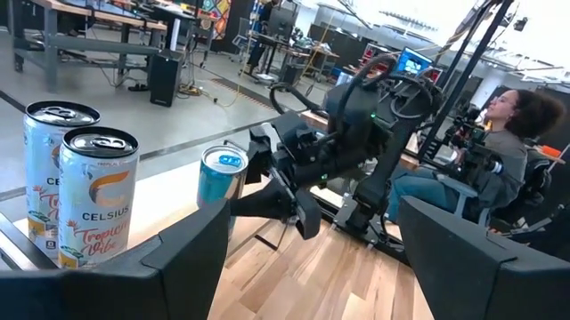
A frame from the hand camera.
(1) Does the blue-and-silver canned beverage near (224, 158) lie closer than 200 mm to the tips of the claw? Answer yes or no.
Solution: No
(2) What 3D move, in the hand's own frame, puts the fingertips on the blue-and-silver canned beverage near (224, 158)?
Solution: 86 mm left, 60 mm down, 234 mm forward
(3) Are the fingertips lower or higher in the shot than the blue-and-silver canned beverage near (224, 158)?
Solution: Lower
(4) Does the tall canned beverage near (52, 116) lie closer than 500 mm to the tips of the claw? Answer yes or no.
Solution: Yes
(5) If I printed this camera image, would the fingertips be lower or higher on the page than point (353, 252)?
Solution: Higher
